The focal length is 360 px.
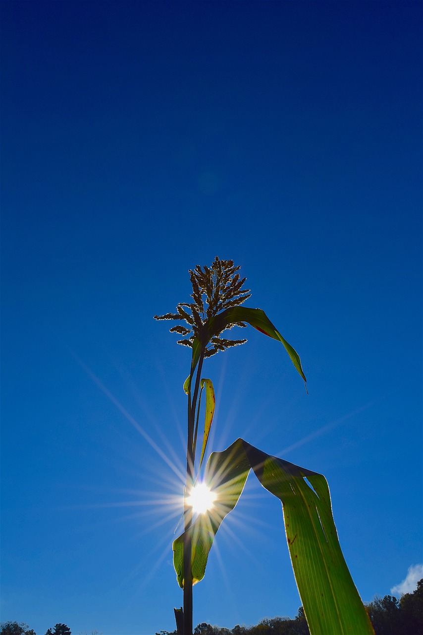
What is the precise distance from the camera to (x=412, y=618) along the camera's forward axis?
25297 millimetres

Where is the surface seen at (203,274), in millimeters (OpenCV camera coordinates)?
(-45, -234, 1953)

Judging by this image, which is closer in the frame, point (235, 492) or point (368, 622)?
point (368, 622)

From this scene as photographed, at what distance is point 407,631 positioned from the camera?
81.7 ft

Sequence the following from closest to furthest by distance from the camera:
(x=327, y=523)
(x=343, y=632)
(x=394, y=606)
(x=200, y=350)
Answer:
(x=343, y=632) → (x=327, y=523) → (x=200, y=350) → (x=394, y=606)

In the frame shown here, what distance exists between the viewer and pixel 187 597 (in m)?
1.12

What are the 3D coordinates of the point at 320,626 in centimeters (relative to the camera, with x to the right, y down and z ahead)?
(24, 67, 78)

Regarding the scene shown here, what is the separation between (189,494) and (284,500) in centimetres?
39

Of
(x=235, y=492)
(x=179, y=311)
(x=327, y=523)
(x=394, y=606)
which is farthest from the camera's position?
(x=394, y=606)

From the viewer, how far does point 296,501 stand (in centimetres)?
97

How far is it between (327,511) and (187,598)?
21.2 inches

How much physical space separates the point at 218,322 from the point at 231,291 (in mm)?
324

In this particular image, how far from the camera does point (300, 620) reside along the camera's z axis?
23844mm

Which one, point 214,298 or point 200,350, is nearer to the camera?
point 200,350

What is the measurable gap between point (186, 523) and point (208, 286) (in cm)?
115

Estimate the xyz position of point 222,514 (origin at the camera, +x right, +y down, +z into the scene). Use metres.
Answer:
(0.04, 0.72, 1.30)

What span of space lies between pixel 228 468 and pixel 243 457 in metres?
0.08

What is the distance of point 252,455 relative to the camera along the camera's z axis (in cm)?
109

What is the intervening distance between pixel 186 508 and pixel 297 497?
44cm

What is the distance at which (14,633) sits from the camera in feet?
104

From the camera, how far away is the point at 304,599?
799 mm

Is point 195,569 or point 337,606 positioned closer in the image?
point 337,606

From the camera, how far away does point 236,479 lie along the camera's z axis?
4.13 feet
